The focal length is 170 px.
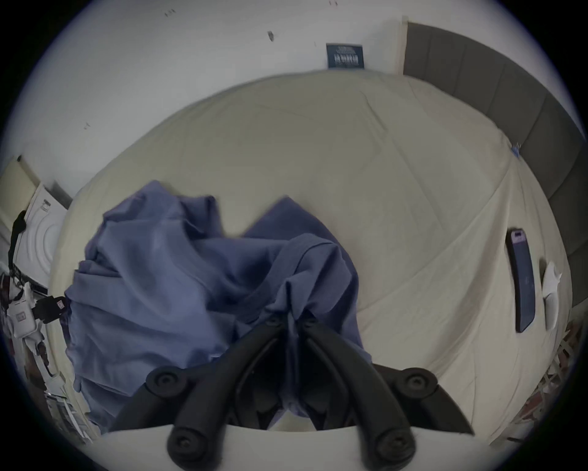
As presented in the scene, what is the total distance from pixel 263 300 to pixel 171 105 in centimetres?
87.9

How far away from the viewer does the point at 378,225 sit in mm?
152

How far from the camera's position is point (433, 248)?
0.134m

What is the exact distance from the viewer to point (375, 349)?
0.109m

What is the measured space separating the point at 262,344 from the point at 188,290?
108 millimetres

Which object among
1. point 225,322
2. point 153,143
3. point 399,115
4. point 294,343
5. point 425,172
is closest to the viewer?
point 294,343

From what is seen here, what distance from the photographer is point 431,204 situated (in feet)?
0.501

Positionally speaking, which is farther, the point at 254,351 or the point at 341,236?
the point at 341,236

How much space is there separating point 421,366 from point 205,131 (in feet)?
1.576

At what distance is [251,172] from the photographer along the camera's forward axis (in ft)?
0.665

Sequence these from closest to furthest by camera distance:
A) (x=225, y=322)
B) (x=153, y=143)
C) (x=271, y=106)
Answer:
(x=225, y=322) → (x=271, y=106) → (x=153, y=143)

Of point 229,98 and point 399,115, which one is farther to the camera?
point 229,98

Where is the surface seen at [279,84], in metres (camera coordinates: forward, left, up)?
(0.382, 0.042, 0.441)

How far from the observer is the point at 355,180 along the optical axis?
0.177m

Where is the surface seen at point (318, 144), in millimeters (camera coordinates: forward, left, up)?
(212, -33, 123)

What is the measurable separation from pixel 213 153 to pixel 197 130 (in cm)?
14.4

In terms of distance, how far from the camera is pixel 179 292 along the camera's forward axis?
140mm

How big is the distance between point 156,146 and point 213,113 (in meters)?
0.172

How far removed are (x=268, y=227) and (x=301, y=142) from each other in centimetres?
13.6

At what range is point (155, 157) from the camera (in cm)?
28.7

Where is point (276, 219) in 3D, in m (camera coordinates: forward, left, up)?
(0.167, 0.017, 0.016)

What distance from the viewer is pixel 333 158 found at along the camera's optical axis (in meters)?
0.196

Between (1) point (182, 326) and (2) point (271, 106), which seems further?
(2) point (271, 106)
